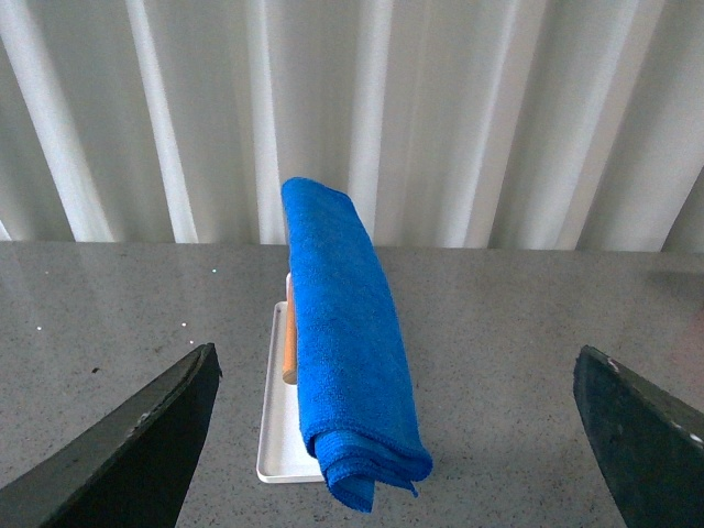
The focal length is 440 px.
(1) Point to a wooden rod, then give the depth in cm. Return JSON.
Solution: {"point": [288, 352], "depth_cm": 32.4}
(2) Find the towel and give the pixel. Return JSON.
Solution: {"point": [347, 352]}
